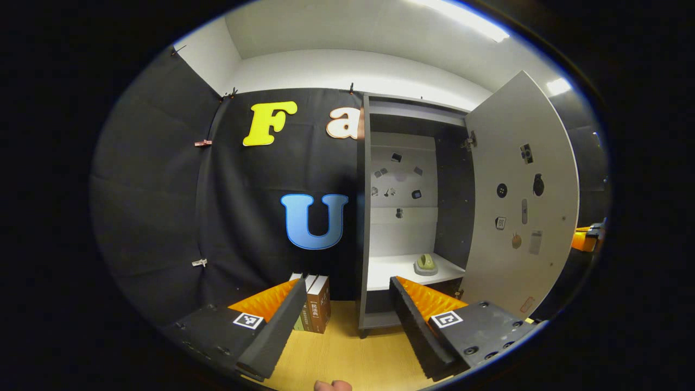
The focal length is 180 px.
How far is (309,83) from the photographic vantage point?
0.86 m

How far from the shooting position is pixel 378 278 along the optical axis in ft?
1.60

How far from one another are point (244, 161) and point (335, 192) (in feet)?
1.68

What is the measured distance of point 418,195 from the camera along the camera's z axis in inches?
28.83

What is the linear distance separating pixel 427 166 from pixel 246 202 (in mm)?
890

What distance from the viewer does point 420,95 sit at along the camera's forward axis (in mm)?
961

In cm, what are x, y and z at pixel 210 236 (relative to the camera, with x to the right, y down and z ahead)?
(-69.5, 22.1, 66.4)

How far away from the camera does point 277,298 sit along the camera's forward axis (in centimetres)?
10.5

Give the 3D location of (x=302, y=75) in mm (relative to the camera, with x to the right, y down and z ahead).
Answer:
(-294, -939, 856)

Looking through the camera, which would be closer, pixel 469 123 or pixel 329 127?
pixel 469 123

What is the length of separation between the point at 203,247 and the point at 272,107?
0.93 meters

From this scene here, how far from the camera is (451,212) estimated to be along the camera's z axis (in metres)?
0.61

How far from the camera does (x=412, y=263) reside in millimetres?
606

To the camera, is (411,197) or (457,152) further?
(411,197)

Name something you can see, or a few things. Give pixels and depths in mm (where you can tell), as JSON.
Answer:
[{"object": "cabinet", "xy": [404, 217], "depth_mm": 723}, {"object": "white shelf", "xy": [391, 269], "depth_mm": 562}, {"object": "counter", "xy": [347, 353]}]

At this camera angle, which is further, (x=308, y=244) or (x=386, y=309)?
(x=308, y=244)

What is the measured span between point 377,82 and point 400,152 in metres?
0.70

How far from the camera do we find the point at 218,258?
66.1 centimetres
